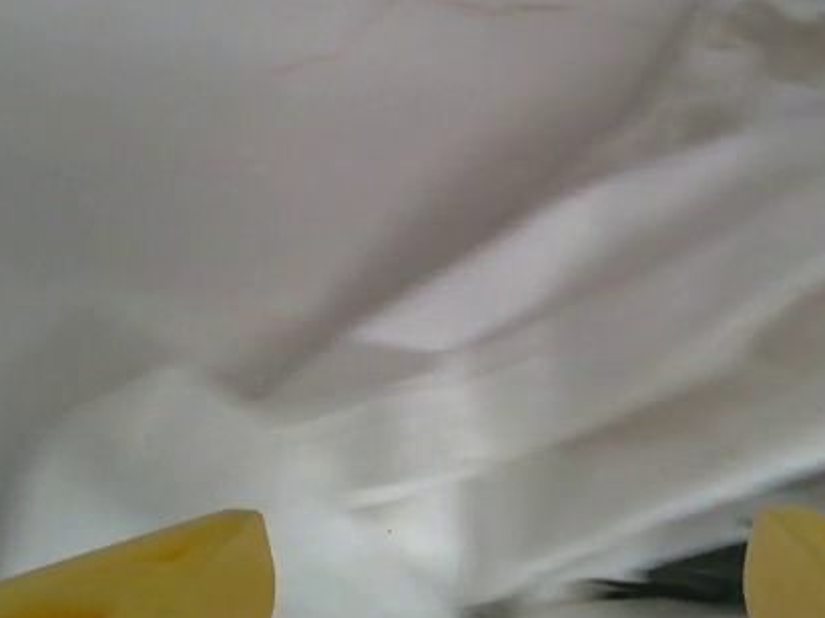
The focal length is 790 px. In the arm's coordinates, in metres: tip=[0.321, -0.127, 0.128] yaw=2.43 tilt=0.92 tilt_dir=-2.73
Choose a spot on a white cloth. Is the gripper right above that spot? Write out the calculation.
White cloth: at (797, 277)
Where the gripper would land: (290, 550)
Gap right in the image ≈ 0.096 m
Gap up in the image ≈ 0.058 m
Image right, in the arm's axes = (cos(yaw), sin(yaw)) = (cos(2.43), sin(2.43)) = (-0.757, 0.653)
Image up, in the arm's axes = (-sin(yaw), cos(yaw)) = (-0.653, -0.757)
Move = gap right × image right + gap up × image up = 0.096 × (-0.757, 0.653) + 0.058 × (-0.653, -0.757) = (-0.111, 0.019) m
Goal = tip + move = (0.321, -0.127) + (-0.111, 0.019) = (0.210, -0.108) m
Distance to move = √((-0.111)² + 0.019²) = 0.113 m
Lined up (within 0.02 m)? 0.113 ≥ 0.02, so no
